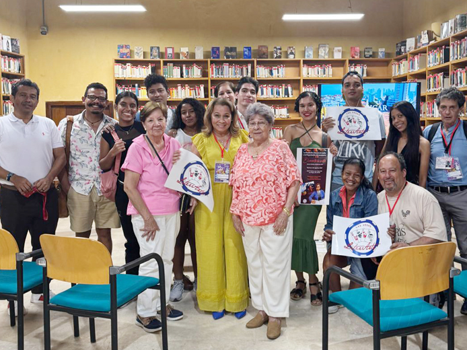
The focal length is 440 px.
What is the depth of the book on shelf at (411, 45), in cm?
868.0
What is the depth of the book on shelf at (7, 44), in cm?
808.6
